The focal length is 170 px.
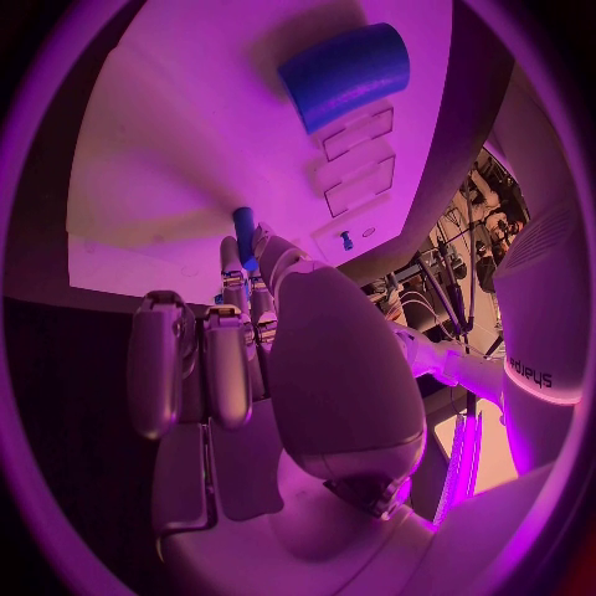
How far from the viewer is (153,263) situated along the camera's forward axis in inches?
5.57

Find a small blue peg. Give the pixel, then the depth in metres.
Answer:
(242, 231), 0.125 metres

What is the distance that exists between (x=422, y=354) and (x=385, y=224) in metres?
0.327

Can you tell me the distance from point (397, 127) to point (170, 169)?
174mm

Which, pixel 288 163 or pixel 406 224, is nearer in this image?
pixel 288 163

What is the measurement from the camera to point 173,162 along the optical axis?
0.248ft

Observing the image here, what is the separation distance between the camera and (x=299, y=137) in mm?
96

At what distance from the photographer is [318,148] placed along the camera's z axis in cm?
10.7

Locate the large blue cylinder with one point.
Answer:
[347,75]

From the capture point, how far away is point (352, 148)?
0.326ft

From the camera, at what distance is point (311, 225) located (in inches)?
7.57

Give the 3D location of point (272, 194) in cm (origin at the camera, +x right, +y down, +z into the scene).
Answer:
(-1.9, -7.2, 13.5)

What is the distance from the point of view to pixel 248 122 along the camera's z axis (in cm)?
7.7

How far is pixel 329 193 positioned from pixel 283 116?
0.063 m

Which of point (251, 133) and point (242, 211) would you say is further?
point (242, 211)

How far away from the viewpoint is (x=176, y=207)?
4.13 inches

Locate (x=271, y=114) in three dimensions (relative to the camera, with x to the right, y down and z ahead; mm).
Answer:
(-14, -88, 77)

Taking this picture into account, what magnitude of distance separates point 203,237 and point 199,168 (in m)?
0.067
